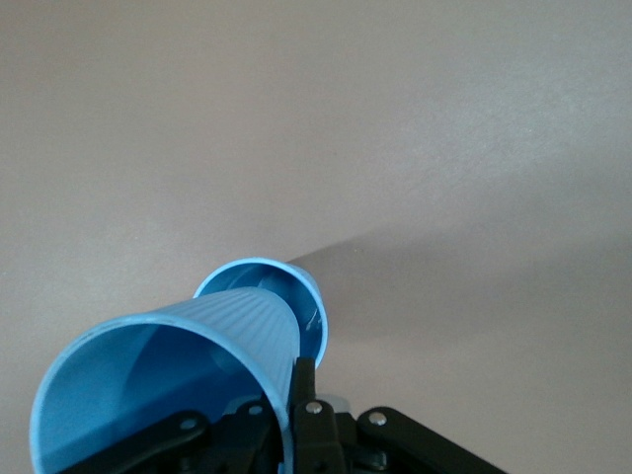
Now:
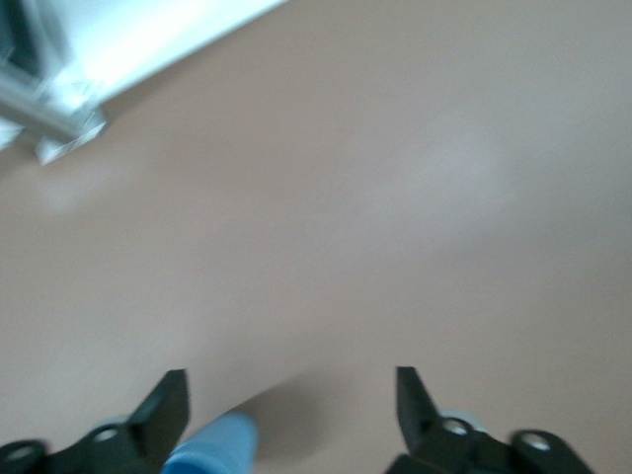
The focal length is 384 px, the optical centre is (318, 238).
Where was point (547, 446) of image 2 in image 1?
on the gripper
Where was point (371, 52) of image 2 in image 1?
out of view
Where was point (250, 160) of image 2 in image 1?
out of view
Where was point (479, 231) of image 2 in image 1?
out of view
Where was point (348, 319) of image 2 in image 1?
[475, 161]
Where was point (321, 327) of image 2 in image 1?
[435, 167]
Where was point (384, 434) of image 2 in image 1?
[499, 321]
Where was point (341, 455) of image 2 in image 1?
[434, 341]
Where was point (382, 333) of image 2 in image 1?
[521, 186]
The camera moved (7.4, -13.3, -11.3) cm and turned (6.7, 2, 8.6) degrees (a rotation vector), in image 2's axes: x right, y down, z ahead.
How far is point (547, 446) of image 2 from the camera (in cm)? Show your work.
Match in image 1: it moves with the camera, so can't triangulate
Depth by eye ≈ 9.4 cm
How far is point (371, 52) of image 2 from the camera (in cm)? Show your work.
Match in image 1: out of view, so can't triangulate
Depth by eye ≈ 44.6 cm
